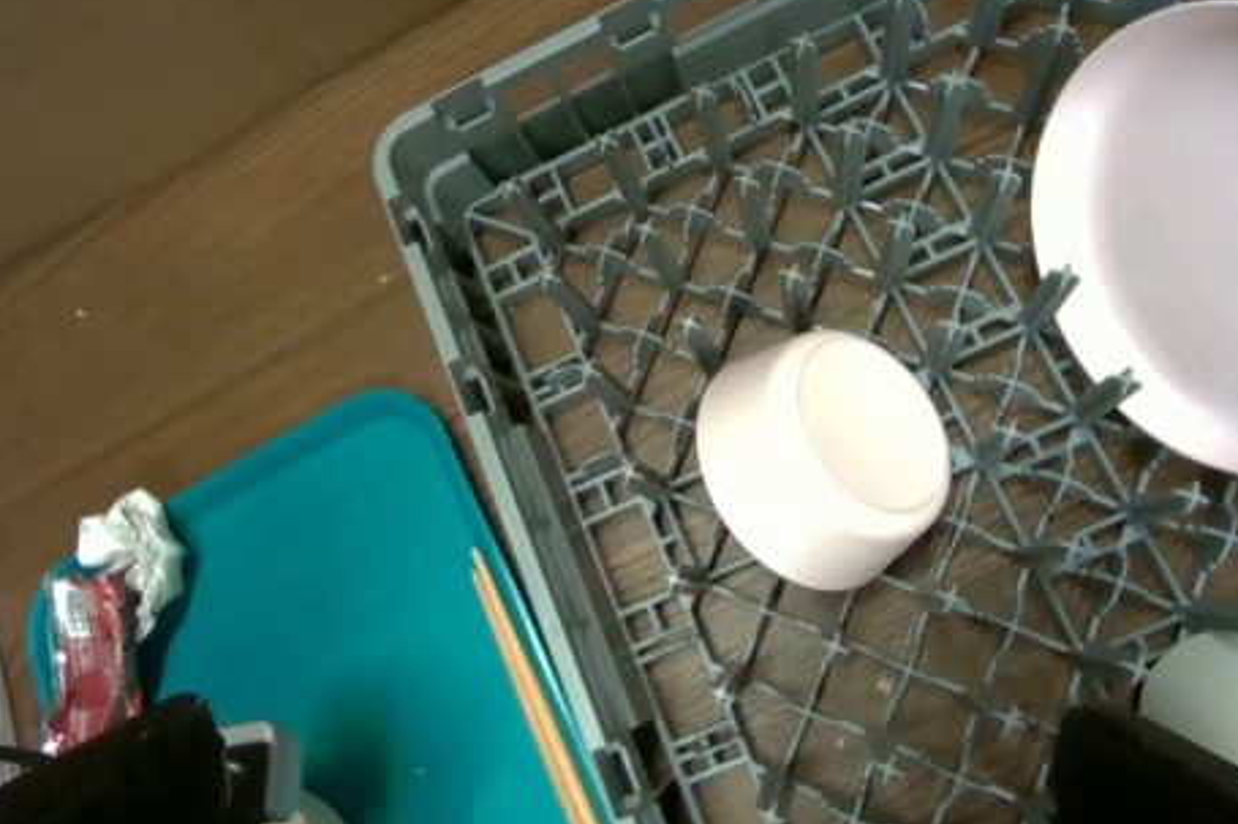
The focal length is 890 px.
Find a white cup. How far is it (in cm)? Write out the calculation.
Pixel: (820, 428)
Edges: (732, 364), (911, 543)
Size in the image = √((911 − 732)² + (543 − 364)²) = 253 px
Actual size ≈ 10.8 cm
Depth = focal length × actual size ÷ size in the image = 890 × 10.8 ÷ 253 = 38.0 cm
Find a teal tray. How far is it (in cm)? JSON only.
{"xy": [325, 634], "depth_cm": 52.1}
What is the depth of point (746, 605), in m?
0.46
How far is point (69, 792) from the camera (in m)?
0.07
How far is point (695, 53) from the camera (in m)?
0.48
